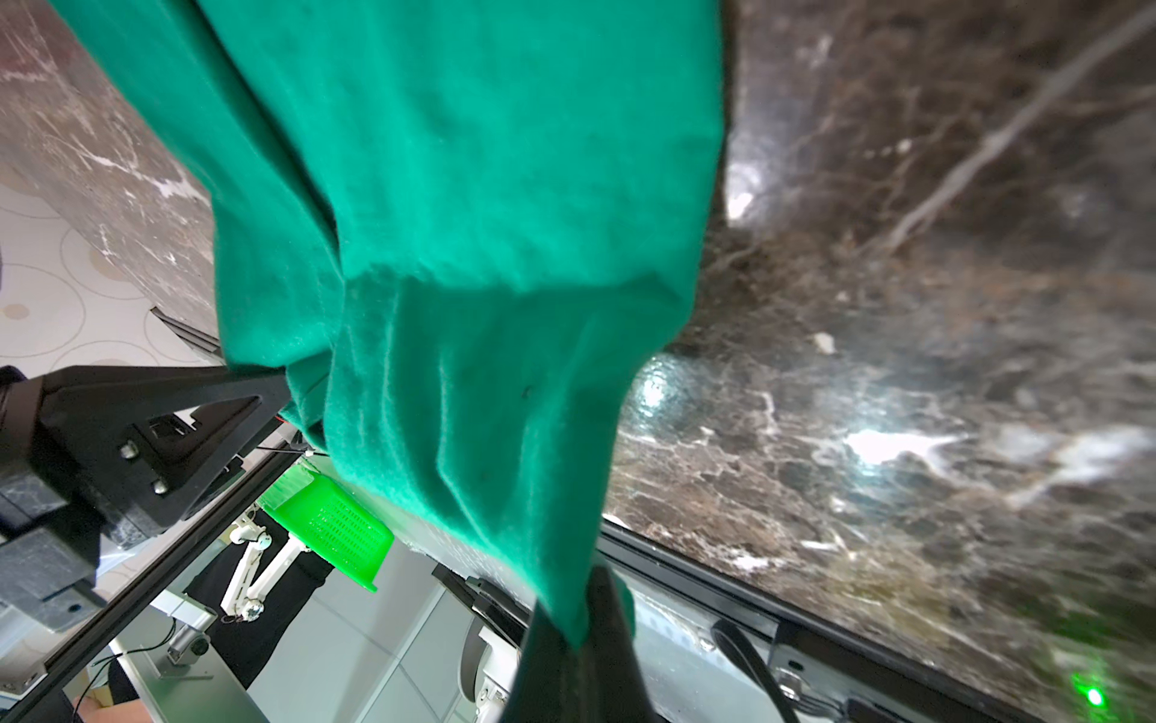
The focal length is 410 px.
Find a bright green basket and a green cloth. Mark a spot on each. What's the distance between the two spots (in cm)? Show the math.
Bright green basket: at (307, 503), depth ≈ 75.0 cm
Green cloth: at (451, 164), depth ≈ 8.5 cm
Offset in the image plane ≈ 55.2 cm
Depth offset = 75.0 - 8.5 = 66.5 cm
Distance = sqrt(offset in the image plane^2 + depth offset^2) = sqrt(55.2^2 + 66.5^2) = 86.4 cm
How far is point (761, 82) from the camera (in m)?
0.062
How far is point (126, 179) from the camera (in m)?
0.250
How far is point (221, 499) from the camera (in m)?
0.680
